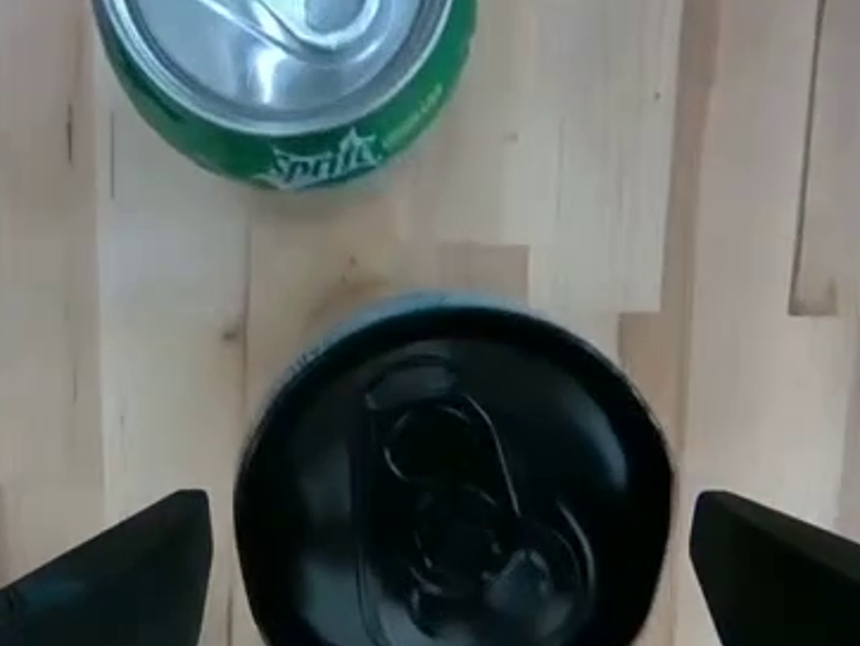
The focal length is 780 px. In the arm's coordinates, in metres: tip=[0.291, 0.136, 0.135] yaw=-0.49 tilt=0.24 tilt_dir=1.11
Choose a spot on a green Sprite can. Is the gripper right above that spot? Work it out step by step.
Green Sprite can: pixel (291, 74)
Spot straight below the gripper: (472, 529)
Gap right in the picture ≈ -0.028 m
Gap up in the picture ≈ 0.067 m
Picture right, in the arm's axes = (cos(yaw), sin(yaw)) = (cos(-0.49), sin(-0.49)) = (0.882, -0.471)
Picture up, in the arm's axes = (-sin(yaw), cos(yaw)) = (0.471, 0.882)
Move = gap right · picture right + gap up · picture up = -0.028 · (0.882, -0.471) + 0.067 · (0.471, 0.882) = (0.007, 0.072) m
Goal = tip + move = (0.291, 0.136) + (0.007, 0.072) = (0.298, 0.208) m
Distance to move = √(0.007² + 0.072²) = 0.072 m
Lined up (within 0.02 m)? 0.072 ≥ 0.02, so no
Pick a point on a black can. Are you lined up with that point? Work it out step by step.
Black can: pixel (454, 485)
Spot straight below the gripper: (472, 529)
Gap right in the picture ≈ -0.004 m
Gap up in the picture ≈ 0.009 m
Picture right, in the arm's axes = (cos(yaw), sin(yaw)) = (cos(-0.49), sin(-0.49)) = (0.882, -0.471)
Picture up, in the arm's axes = (-sin(yaw), cos(yaw)) = (0.471, 0.882)
Move = gap right · picture right + gap up · picture up = -0.004 · (0.882, -0.471) + 0.009 · (0.471, 0.882) = (0.001, 0.010) m
Goal = tip + move = (0.291, 0.136) + (0.001, 0.010) = (0.292, 0.146) m
Distance to move = √(0.001² + 0.010²) = 0.010 m
Lined up (within 0.02 m)? 0.010 < 0.02, so yes
